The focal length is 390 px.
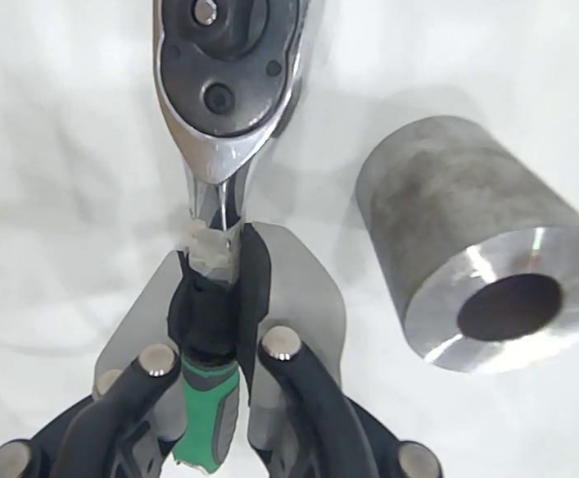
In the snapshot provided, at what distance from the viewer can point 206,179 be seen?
0.093 meters

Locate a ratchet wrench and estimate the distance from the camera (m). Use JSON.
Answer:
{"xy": [230, 47], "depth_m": 0.077}

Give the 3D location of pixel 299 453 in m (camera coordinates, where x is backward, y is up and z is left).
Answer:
(-0.076, -0.041, -0.002)

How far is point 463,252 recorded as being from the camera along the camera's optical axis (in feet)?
0.226

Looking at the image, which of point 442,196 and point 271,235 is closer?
point 442,196

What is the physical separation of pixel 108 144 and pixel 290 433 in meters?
0.088

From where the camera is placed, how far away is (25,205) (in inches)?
4.66

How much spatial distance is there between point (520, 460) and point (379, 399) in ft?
0.311

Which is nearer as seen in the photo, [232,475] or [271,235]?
[271,235]

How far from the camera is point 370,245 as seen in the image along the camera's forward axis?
0.134m

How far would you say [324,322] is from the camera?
93 millimetres

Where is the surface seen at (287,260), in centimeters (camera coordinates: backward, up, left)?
(-10.4, -0.6, 0.1)

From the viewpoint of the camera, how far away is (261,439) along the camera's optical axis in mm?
89

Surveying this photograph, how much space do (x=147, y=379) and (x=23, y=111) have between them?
82mm

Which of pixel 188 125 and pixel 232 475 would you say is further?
pixel 232 475

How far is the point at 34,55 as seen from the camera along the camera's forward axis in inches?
3.62

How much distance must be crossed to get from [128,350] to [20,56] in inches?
3.14

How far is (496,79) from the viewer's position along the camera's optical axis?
4.10 inches

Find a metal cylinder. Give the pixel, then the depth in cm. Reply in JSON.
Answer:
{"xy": [480, 245], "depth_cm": 6.8}
